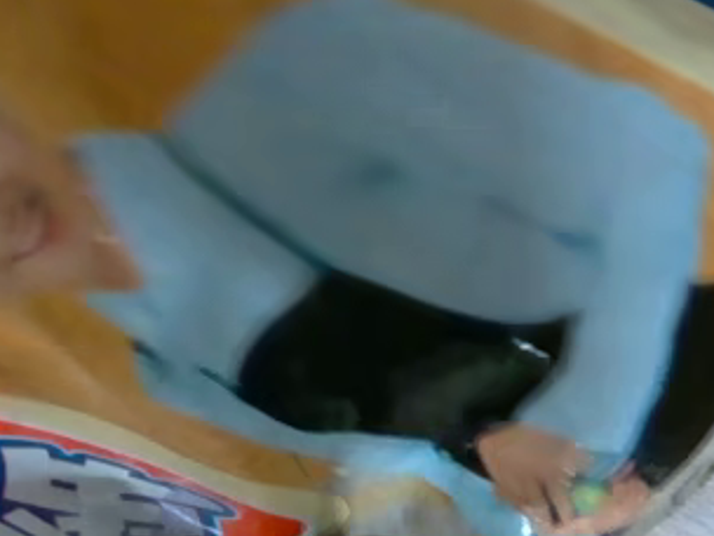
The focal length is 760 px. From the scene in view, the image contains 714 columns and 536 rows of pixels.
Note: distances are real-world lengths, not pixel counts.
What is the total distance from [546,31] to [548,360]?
3.7 cm

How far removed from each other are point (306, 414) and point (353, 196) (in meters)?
0.026

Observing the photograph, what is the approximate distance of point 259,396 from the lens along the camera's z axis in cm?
8.9

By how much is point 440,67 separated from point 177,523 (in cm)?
6.1

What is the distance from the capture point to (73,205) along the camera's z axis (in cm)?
8.1

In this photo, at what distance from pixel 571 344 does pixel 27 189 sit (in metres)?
0.064

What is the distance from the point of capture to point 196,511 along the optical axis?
0.090 m

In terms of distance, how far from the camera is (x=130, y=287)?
0.084m

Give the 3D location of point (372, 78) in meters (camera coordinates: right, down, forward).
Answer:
(0.001, -0.019, 0.081)

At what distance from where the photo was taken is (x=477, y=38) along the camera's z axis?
8.0cm

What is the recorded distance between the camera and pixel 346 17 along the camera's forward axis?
0.079 metres

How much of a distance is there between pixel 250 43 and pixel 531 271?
0.040 m

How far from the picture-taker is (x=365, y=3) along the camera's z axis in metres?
0.078

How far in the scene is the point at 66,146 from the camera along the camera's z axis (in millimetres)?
80

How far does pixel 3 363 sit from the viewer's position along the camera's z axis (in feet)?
0.282

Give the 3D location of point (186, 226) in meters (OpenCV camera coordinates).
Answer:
(-0.019, -0.004, 0.083)

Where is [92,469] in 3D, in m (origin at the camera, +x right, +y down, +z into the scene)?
(-0.032, 0.024, 0.089)
